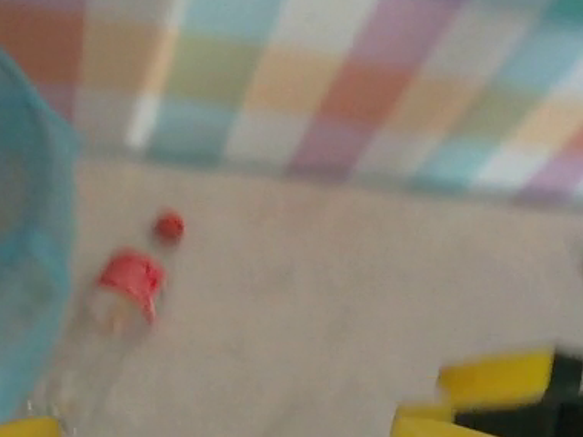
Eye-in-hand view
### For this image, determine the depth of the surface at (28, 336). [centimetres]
25.4 cm.

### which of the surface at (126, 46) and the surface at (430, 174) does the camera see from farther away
The surface at (430, 174).

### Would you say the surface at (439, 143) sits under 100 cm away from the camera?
Yes.

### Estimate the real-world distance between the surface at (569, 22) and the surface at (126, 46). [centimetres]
45.2 cm.

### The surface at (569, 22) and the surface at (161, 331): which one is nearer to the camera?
The surface at (161, 331).

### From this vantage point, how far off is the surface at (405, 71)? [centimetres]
66.6 cm.

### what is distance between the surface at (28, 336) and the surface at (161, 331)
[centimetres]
31.0 cm.

